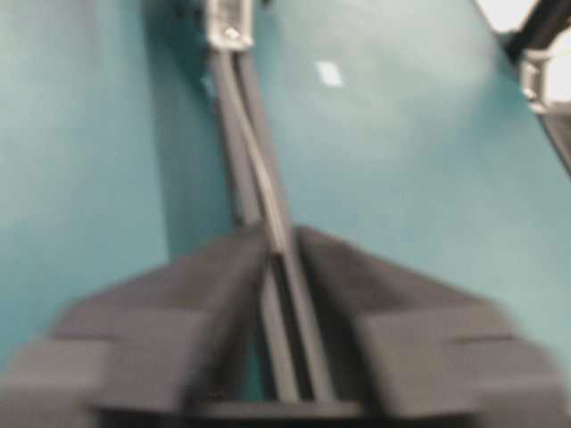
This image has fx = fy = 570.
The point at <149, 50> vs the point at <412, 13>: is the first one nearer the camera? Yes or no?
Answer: yes
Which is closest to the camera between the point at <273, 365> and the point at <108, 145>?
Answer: Closer: the point at <273, 365>
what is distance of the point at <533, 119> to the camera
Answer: Approximately 361 mm.
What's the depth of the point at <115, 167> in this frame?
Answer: Close to 274 mm.
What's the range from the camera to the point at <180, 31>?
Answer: That's 337 mm.
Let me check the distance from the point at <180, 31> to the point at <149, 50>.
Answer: Roughly 26 mm.
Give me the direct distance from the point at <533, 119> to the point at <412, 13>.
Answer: Estimated: 111 mm.
